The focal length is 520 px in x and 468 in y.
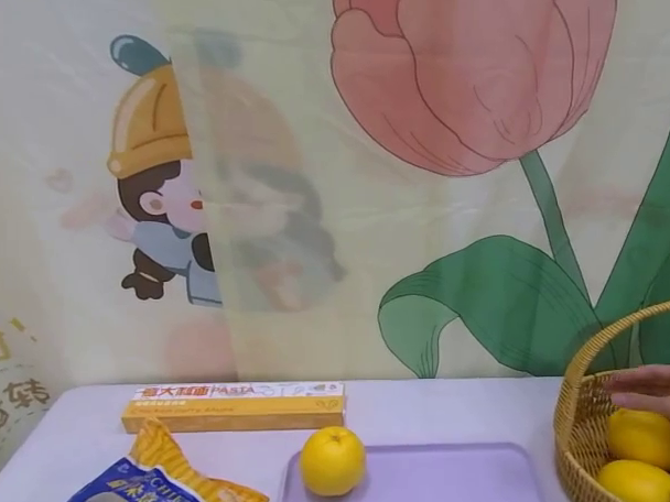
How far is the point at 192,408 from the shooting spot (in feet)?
2.268

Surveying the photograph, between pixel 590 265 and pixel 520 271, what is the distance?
9.7 centimetres

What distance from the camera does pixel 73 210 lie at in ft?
2.185

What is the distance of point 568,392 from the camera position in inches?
19.60

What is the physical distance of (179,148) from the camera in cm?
62.2

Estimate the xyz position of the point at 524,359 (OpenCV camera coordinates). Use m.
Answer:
(0.291, 0.186, 0.755)

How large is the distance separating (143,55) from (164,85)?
0.034m

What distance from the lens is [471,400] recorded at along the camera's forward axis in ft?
2.312

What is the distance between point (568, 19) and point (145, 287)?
0.606 meters

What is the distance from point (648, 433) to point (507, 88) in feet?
1.485

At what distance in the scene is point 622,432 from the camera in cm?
53.3

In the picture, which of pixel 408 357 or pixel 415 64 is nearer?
pixel 415 64

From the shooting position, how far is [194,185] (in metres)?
0.647

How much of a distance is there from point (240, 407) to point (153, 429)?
0.348 feet

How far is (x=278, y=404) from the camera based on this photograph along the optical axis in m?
0.675

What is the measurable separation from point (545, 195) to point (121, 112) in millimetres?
486

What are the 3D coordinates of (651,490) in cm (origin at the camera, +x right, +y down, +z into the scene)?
(31.9, 26.8, 46.1)

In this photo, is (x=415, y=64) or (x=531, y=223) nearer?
(x=415, y=64)

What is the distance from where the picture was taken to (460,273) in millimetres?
671

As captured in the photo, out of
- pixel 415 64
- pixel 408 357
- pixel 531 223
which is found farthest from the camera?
pixel 408 357

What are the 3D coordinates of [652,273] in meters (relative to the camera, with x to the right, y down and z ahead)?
(0.424, 0.031, 0.645)

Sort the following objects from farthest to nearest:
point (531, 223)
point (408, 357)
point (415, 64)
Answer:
point (408, 357), point (531, 223), point (415, 64)
